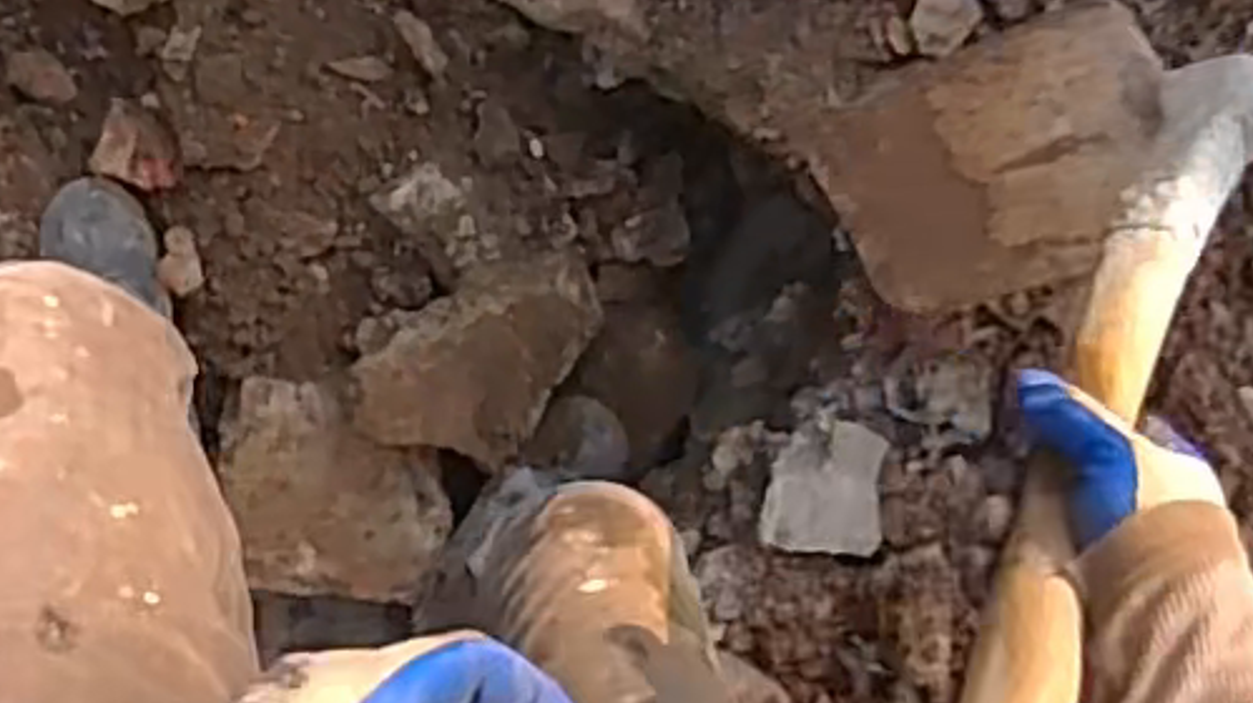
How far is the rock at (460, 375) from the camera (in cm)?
122.2
